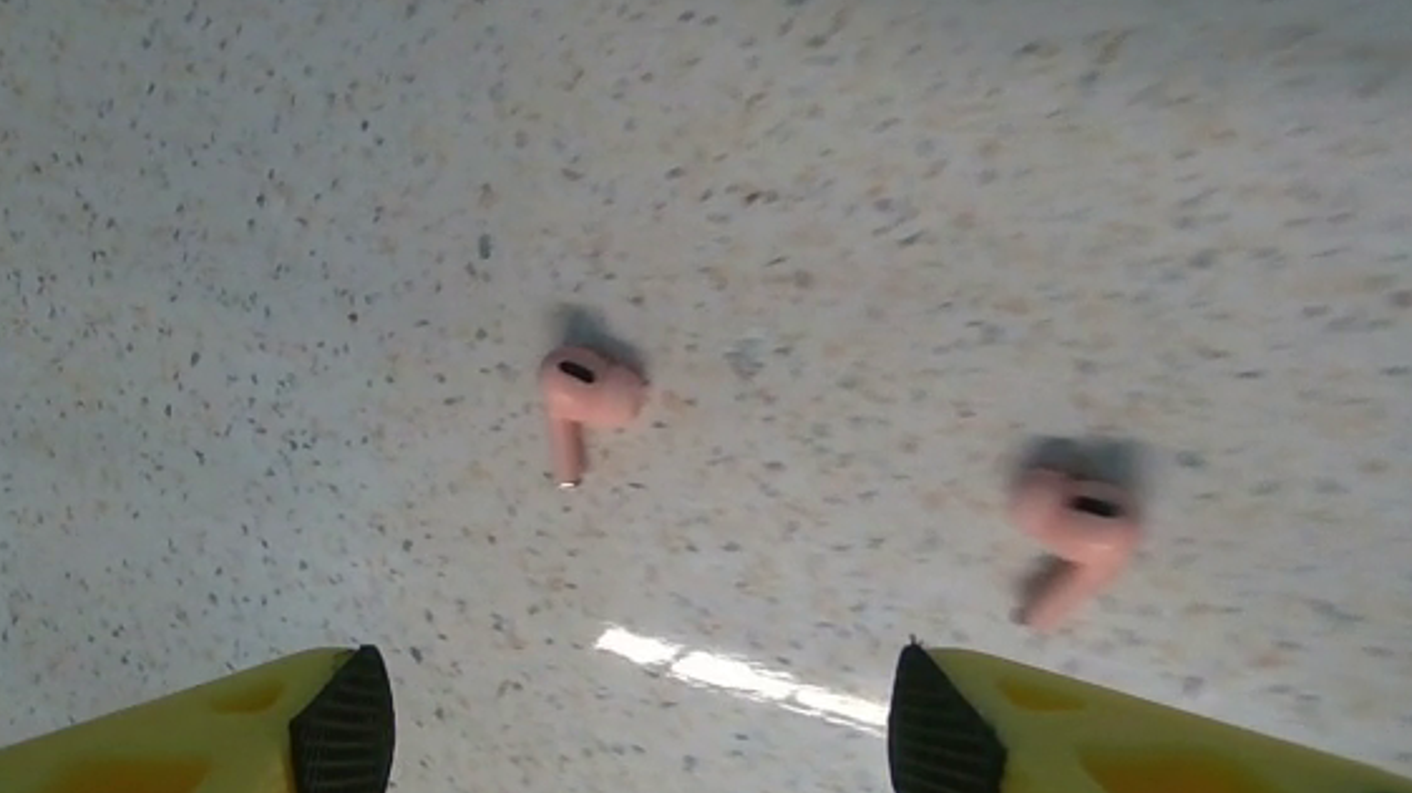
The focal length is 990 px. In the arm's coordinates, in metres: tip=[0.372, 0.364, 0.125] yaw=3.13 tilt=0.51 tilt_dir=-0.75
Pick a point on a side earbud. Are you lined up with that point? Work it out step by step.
Side earbud: at (1073, 519)
Where the gripper would land: (850, 438)
Error right in the picture ~ 0.041 m
Error up in the picture ~ -0.008 m
Picture right, in the arm's axes = (cos(yaw), sin(yaw)) = (cos(3.13), sin(3.13)) = (-1.000, 0.012)
Picture up, in the arm's axes = (-sin(yaw), cos(yaw)) = (-0.012, -1.000)
Move = error right * picture right + error up * picture up = 0.041 * (-1.000, 0.012) + (-0.008) * (-0.012, -1.000) = (-0.041, 0.008) m
Goal = tip + move = (0.372, 0.364) + (-0.041, 0.008) = (0.331, 0.372) m
Distance to move = sqrt((-0.041)**2 + 0.008**2) = 0.042 m
Lined up (within 0.02 m)? 0.042 >= 0.02, so no
